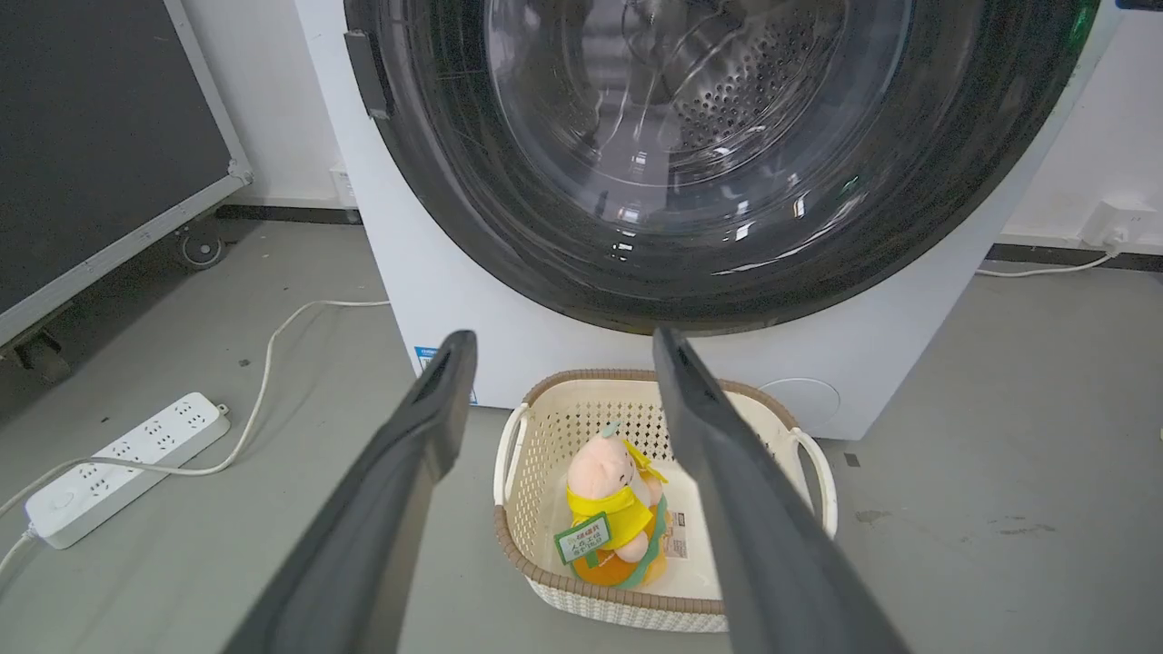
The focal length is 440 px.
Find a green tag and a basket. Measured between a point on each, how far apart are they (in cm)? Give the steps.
Green tag: at (579, 541), depth ≈ 39.7 cm
Basket: at (587, 398), depth ≈ 53.5 cm
Offset in the image plane ≈ 10.4 cm
Depth offset = 53.5 - 39.7 = 13.8 cm
Total distance = sqrt(offset in the image plane^2 + depth offset^2) = sqrt(10.4^2 + 13.8^2) = 17.3 cm
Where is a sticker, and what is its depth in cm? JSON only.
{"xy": [680, 552], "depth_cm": 50.5}
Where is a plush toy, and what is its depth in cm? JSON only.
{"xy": [615, 482], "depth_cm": 42.2}
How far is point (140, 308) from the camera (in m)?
0.93
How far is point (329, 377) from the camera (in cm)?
74.7
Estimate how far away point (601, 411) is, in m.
0.55
